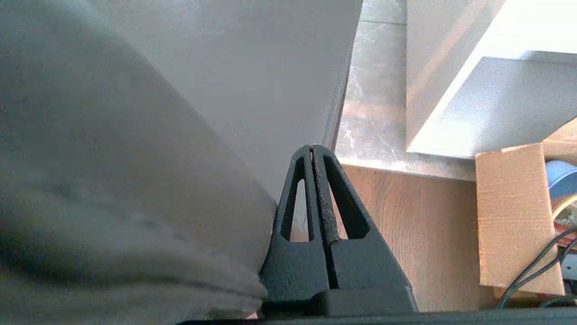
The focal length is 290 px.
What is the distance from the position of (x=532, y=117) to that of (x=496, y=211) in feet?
1.046

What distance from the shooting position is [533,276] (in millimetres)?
487

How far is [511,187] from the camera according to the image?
0.580 meters

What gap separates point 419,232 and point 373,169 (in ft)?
0.693

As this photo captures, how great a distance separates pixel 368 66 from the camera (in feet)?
3.385

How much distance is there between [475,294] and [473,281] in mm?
29

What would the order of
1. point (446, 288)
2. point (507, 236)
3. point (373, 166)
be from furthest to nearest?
point (373, 166)
point (446, 288)
point (507, 236)

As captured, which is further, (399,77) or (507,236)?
(399,77)

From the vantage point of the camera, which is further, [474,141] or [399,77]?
[399,77]

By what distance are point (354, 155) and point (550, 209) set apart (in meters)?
0.467

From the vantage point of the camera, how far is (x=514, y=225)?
55.0 cm

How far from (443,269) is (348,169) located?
1.151 feet

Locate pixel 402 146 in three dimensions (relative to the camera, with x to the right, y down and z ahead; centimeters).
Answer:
(34.1, -4.9, 87.5)

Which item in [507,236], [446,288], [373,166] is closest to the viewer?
[507,236]

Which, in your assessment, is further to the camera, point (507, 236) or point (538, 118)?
point (538, 118)

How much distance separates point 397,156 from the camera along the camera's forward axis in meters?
0.864

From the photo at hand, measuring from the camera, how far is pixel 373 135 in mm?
904

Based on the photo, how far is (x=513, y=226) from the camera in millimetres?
550

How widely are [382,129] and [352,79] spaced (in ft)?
0.713

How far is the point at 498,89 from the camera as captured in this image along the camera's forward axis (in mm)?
756

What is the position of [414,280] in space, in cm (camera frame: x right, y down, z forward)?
(30.9, 29.0, 71.0)

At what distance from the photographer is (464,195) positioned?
78.4 cm

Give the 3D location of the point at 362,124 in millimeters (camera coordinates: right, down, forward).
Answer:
(233, -124, 927)
